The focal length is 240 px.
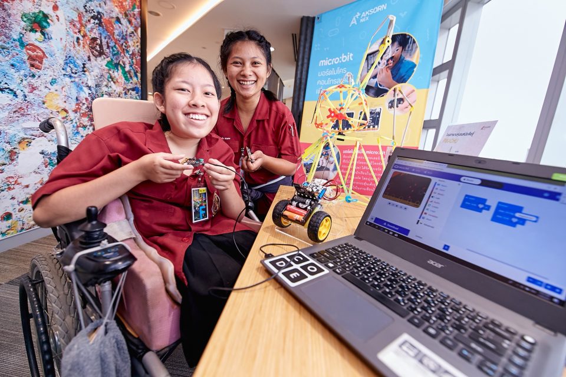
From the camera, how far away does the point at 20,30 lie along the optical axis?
1521 millimetres

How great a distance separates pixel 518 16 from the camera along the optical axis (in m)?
1.72

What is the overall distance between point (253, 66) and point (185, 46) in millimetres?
4629

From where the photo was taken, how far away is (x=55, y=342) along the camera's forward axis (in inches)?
28.4

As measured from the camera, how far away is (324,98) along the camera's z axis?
3.70 feet

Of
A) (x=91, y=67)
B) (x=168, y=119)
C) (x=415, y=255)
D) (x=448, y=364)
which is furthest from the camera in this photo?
(x=91, y=67)

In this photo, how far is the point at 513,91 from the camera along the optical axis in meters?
1.72

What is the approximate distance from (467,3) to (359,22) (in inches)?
36.9

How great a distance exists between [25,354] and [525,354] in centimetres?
167

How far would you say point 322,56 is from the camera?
2.82 metres

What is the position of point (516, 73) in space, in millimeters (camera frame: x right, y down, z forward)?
(1684, -832, 1707)

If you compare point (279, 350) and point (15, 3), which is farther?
point (15, 3)

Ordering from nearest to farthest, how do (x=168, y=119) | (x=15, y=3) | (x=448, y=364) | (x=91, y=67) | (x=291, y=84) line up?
(x=448, y=364) → (x=168, y=119) → (x=15, y=3) → (x=91, y=67) → (x=291, y=84)

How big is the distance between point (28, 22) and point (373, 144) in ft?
9.25

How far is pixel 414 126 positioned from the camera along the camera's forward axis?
2180 mm

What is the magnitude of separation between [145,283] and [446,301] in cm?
61

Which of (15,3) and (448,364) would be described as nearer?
(448,364)

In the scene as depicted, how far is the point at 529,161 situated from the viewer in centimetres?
155

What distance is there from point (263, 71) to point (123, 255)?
46.8 inches

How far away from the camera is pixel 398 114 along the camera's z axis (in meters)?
2.27

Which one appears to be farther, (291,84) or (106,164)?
(291,84)

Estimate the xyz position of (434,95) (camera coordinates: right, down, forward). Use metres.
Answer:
(1.69, -1.04, 2.64)

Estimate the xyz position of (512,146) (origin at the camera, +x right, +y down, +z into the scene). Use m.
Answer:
(1.64, -0.30, 1.69)
